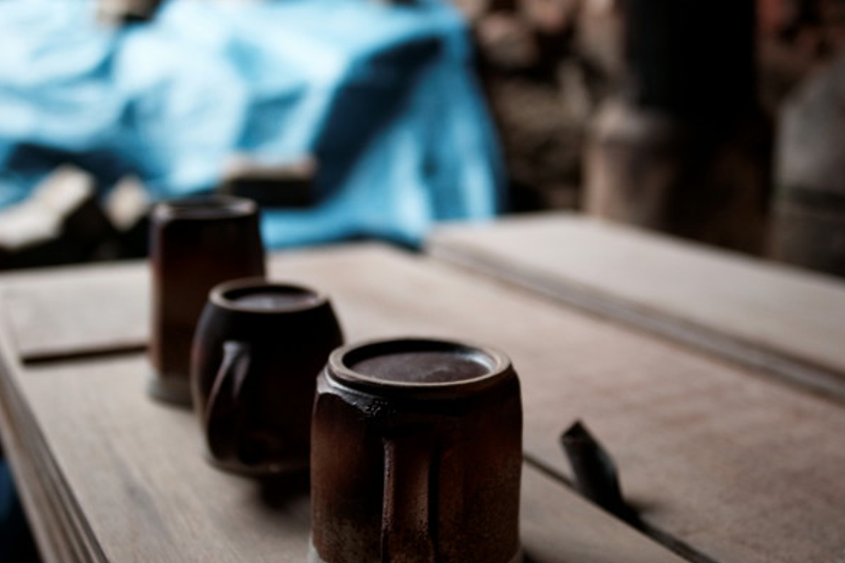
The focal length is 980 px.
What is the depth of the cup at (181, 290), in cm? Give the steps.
Endpoints: (191, 197), (189, 408)
Actual size: about 12.8 cm
Apparent size = sqrt((191 - 189)^2 + (408 - 197)^2) = 211 px
Depth = focal length * actual size / apparent size = 980 * 12.8 / 211 = 59.5 cm
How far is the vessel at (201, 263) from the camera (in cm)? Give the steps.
Endpoints: (190, 198), (189, 408)
Actual size: about 12.8 cm
Apparent size = sqrt((190 - 189)^2 + (408 - 198)^2) = 210 px
Depth = focal length * actual size / apparent size = 980 * 12.8 / 210 = 59.7 cm
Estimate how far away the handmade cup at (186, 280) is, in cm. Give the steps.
Endpoints: (191, 197), (190, 406)
Actual size: about 12.8 cm
Apparent size = sqrt((191 - 190)^2 + (406 - 197)^2) = 209 px
Depth = focal length * actual size / apparent size = 980 * 12.8 / 209 = 60.0 cm
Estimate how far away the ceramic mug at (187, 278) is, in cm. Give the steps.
Endpoints: (191, 197), (190, 407)
Actual size: about 12.8 cm
Apparent size = sqrt((191 - 190)^2 + (407 - 197)^2) = 210 px
Depth = focal length * actual size / apparent size = 980 * 12.8 / 210 = 59.7 cm
